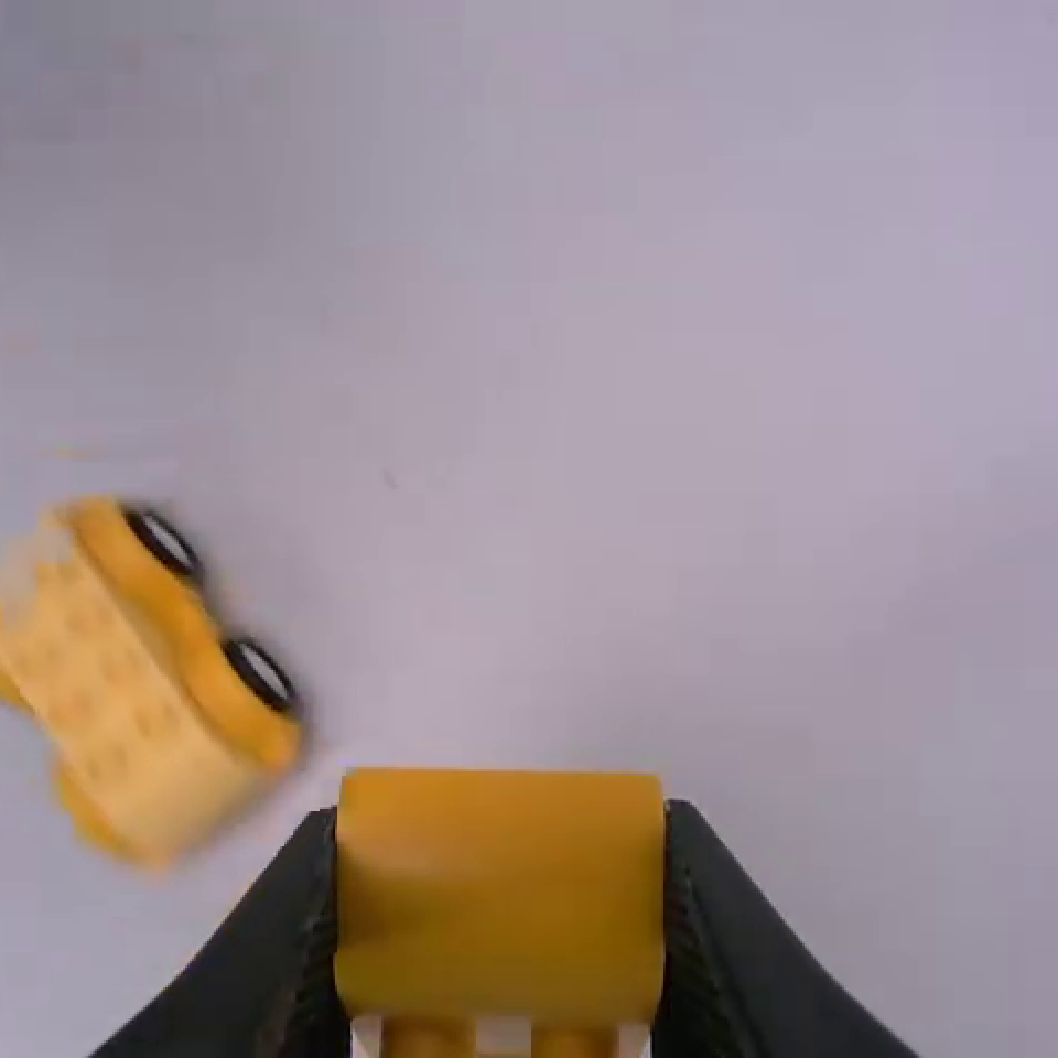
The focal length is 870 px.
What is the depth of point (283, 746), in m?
0.22
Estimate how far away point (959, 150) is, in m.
0.25
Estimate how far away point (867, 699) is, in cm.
22.6
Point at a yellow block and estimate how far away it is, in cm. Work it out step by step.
Location: (501, 893)
Opposite edges: (499, 1015), (503, 773)
Apparent span = √((503 − 499)² + (1015 − 773)²) = 242 px
Actual span ≈ 2.2 cm
Depth = focal length × actual span ÷ apparent span = 870 × 2.2 ÷ 242 = 7.9 cm
